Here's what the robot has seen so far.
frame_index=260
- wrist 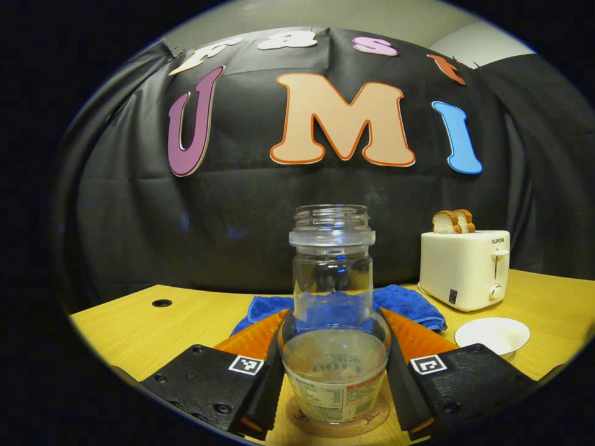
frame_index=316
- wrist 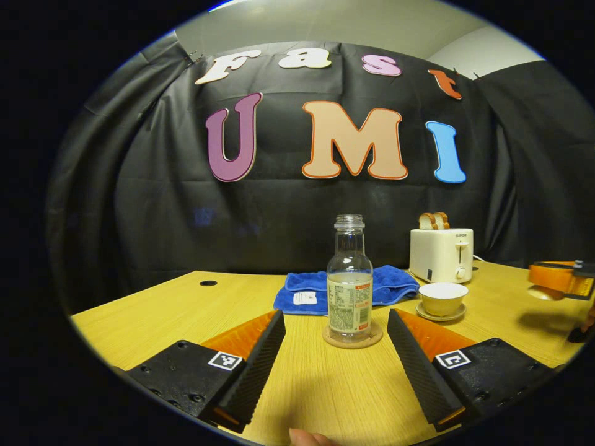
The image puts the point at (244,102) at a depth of 19 in.
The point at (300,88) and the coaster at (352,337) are 33 in apart.
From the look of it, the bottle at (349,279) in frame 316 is 9 in from the camera.
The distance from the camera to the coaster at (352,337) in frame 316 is 9 in.
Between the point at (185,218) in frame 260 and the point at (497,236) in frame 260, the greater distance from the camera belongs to the point at (185,218) in frame 260.
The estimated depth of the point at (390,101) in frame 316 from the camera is 22 in.
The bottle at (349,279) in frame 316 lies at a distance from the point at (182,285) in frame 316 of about 21 in.
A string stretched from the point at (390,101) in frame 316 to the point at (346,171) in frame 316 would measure 16 in.
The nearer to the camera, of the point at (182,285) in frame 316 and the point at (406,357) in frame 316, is the point at (406,357) in frame 316.
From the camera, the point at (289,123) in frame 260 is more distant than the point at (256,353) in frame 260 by 13 in.
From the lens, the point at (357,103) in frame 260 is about 16 in away.
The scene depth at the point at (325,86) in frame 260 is 16 in.
